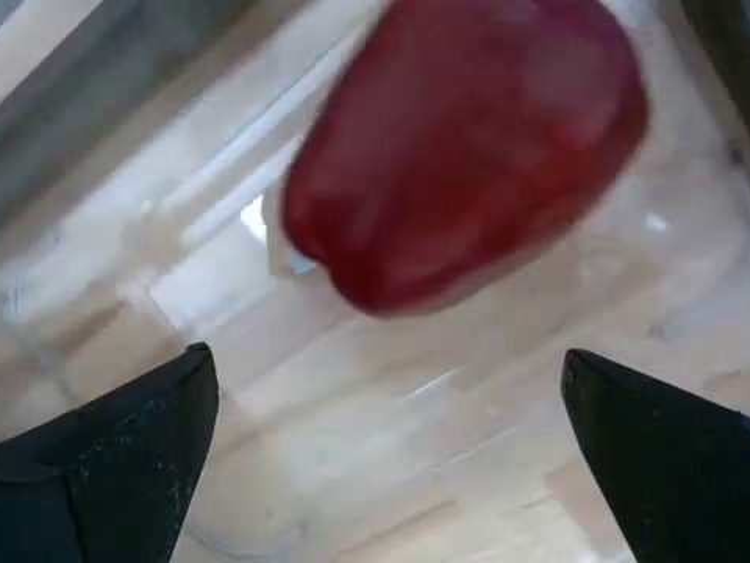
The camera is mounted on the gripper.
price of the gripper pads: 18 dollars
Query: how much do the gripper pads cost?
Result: they cost 18 dollars.
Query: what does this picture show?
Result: a blurry close-up of a glossy dark red fruit-like object, with a gripper's two black fingers in front of it.
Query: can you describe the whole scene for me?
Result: a shiny dark red object that looks like an apple or a similar fruit sits in what seems to be a clear container, with a pale wood-look surface showing through. two black gripper fingers reach in from the bottom corners. the picture is a bit blurry, and there's a greyish strip in the upper left.
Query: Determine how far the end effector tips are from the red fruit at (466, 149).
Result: 0.050m
